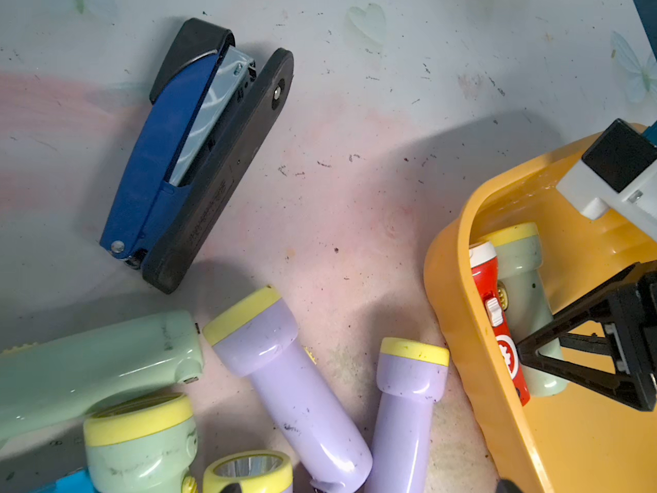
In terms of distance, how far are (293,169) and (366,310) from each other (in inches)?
4.18

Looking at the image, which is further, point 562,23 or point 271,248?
point 562,23

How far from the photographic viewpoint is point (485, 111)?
0.32 metres

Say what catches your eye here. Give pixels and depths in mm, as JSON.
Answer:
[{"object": "blue-and-black stapler", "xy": [195, 155], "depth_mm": 216}]

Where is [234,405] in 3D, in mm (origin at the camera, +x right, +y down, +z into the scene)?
(-56, 91, 210)

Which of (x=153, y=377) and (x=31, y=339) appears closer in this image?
(x=153, y=377)

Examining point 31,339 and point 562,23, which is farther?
point 562,23

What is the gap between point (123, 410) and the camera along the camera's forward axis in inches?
6.64

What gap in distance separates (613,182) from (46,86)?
31.7 centimetres

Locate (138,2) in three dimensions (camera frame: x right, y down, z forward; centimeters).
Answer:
(-11.7, -14.2, 25.3)

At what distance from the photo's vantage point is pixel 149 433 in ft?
0.52

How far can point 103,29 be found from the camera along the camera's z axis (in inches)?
9.58

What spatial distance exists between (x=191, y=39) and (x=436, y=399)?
0.25m

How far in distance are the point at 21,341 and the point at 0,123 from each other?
11.1cm

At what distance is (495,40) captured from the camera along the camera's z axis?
13.32 inches

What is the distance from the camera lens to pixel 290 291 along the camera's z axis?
23.4 cm

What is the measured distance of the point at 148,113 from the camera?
239mm

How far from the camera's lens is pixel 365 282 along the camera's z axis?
0.25 metres
